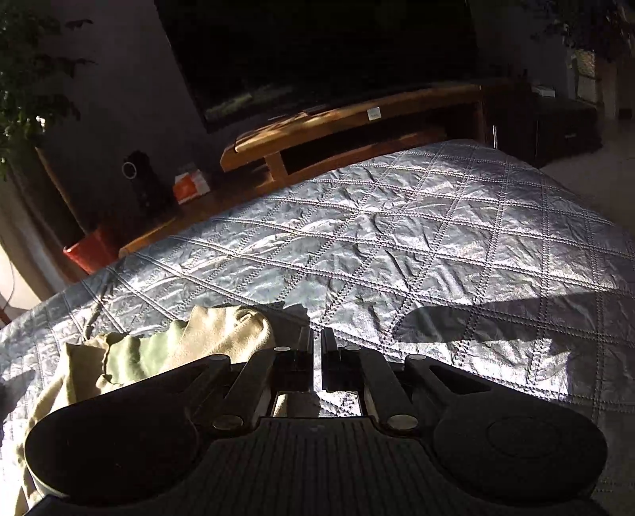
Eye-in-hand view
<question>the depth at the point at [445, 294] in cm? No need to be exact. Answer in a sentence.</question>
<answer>It's about 20 centimetres away.</answer>
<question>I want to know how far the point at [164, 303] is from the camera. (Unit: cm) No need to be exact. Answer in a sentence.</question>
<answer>I'd say 29 centimetres.</answer>
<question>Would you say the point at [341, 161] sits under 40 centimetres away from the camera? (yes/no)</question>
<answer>No.</answer>
